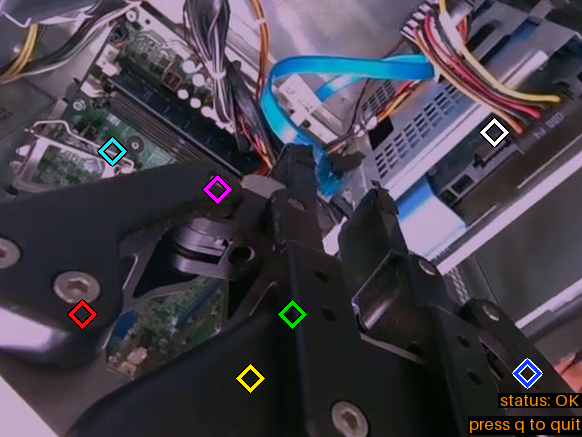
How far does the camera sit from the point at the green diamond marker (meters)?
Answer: It's about 0.079 metres away.
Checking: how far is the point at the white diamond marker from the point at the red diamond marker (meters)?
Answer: Roughly 0.159 metres in a straight line.
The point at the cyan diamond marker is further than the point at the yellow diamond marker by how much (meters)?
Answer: Close to 0.252 metres.
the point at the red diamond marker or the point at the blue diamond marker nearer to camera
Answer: The point at the red diamond marker, it seems.
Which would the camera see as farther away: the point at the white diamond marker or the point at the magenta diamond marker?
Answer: That's the point at the white diamond marker.
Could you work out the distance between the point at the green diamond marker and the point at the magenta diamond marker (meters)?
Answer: They're about 0.040 metres apart.
